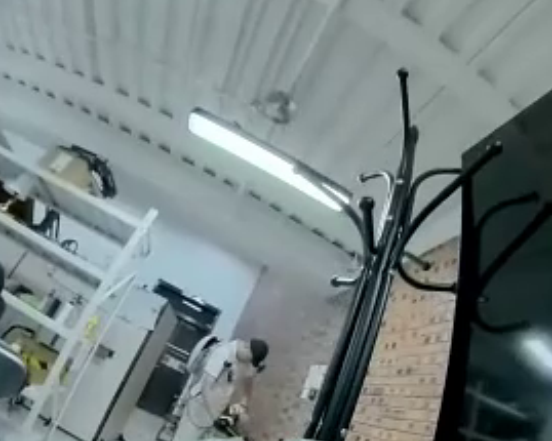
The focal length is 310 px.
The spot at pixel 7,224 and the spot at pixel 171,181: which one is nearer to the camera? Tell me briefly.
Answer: Going with the spot at pixel 7,224.
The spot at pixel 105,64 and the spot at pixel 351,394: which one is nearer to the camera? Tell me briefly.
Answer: Going with the spot at pixel 351,394.
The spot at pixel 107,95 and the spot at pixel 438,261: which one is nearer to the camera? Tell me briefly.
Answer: Going with the spot at pixel 438,261.
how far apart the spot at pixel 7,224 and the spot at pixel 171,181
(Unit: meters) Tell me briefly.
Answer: Around 1.34 m.
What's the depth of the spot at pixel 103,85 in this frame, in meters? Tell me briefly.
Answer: I'd say 2.34 m.
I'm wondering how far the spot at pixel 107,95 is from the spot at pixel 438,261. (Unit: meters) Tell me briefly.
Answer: About 2.73 m.
